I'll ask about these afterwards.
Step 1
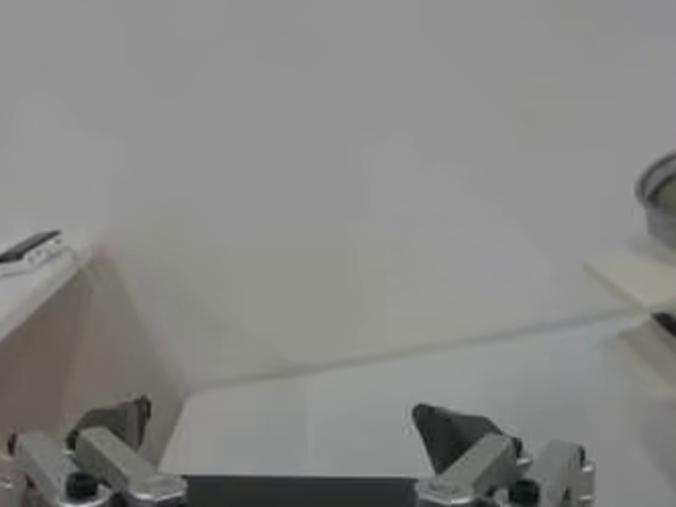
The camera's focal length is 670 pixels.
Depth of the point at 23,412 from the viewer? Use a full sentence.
The point at 23,412 is at a depth of 81.3 centimeters.
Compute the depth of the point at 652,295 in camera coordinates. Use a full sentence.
In camera coordinates, the point at 652,295 has a depth of 36.3 centimeters.
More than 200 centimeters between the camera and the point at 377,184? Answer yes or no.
No.
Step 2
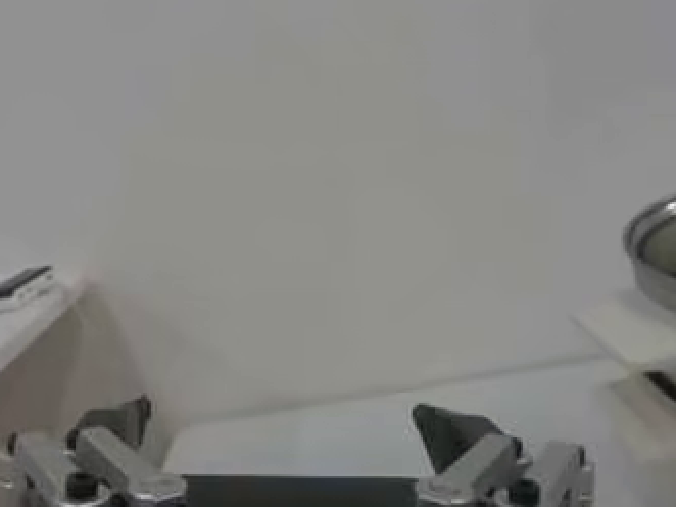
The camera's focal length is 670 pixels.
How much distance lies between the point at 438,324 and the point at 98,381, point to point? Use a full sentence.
The direct distance between the point at 438,324 and the point at 98,381 works out to 40.1 centimeters.
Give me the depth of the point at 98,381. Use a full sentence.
The point at 98,381 appears at a camera distance of 77.7 centimeters.
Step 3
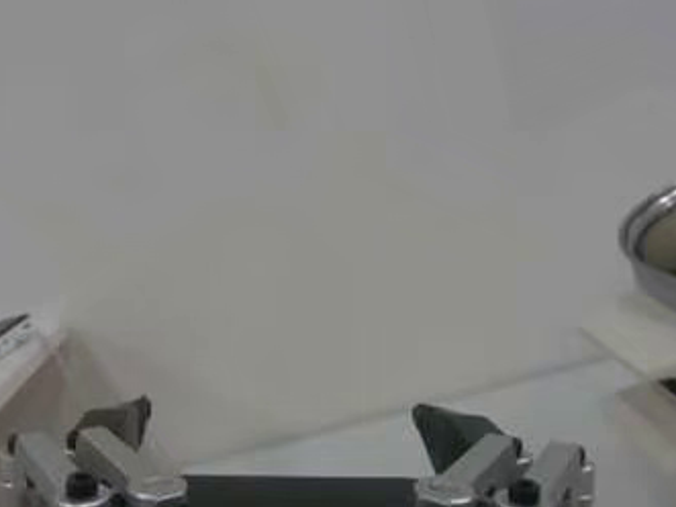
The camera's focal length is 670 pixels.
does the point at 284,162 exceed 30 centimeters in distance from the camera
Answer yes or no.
Yes.
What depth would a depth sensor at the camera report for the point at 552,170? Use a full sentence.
The camera is separated from the point at 552,170 by 69.3 centimeters.
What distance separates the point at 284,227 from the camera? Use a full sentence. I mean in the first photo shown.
From the lens, the point at 284,227 is about 73.9 centimeters away.
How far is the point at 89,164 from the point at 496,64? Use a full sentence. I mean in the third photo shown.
Measured in 3D, the distance from the point at 89,164 to the point at 496,64 is 42.3 centimeters.
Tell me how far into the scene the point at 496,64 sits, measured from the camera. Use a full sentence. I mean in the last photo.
From where the picture was taken, the point at 496,64 is about 67.0 centimeters away.
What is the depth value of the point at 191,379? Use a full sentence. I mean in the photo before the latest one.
The point at 191,379 is at a depth of 77.3 centimeters.
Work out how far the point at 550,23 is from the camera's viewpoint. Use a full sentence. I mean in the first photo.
The point at 550,23 appears at a camera distance of 67.9 centimeters.
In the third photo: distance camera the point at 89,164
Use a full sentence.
In camera coordinates, the point at 89,164 has a depth of 67.8 centimeters.
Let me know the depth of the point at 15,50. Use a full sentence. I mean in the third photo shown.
The point at 15,50 appears at a camera distance of 65.3 centimeters.
